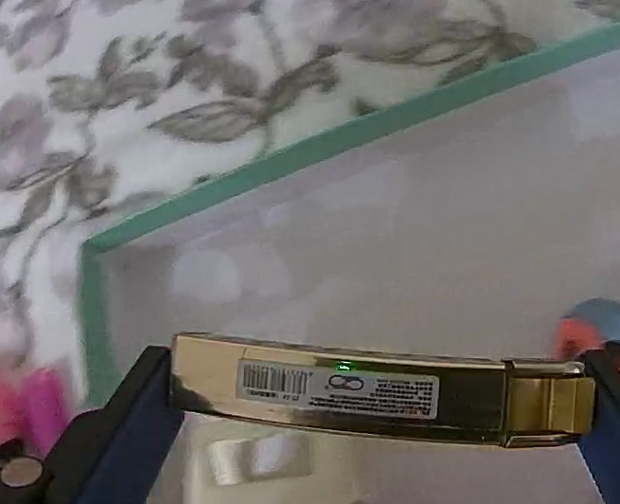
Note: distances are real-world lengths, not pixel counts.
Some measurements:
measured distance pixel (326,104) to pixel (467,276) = 9.9 cm.
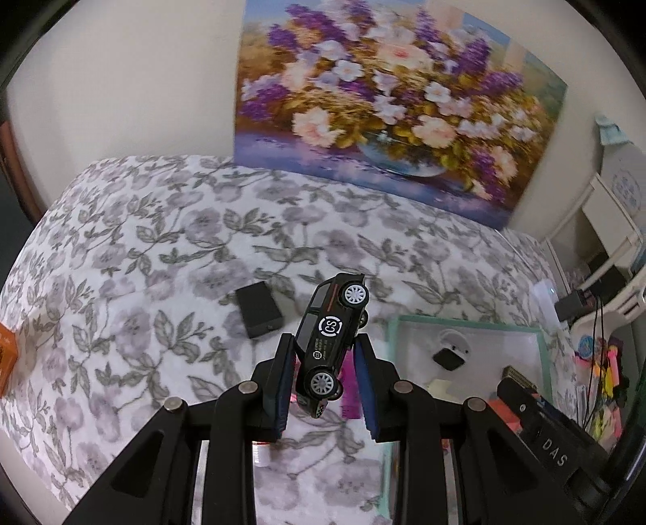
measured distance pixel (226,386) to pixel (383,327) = 19.2 cm.
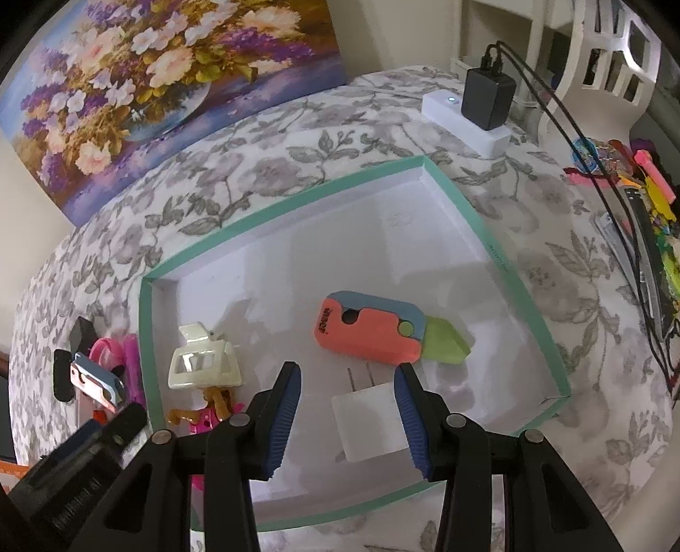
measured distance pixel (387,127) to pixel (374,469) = 34.4 cm.
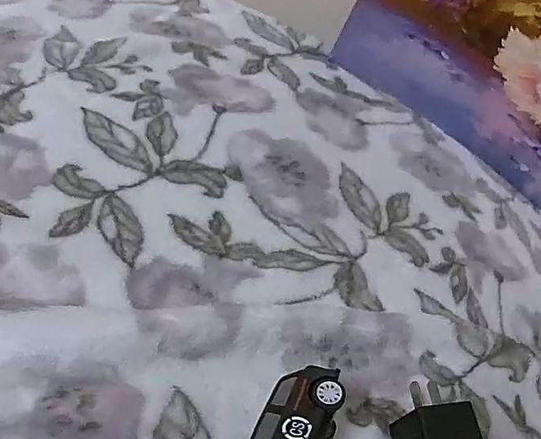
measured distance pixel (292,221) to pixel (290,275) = 3.6 cm.
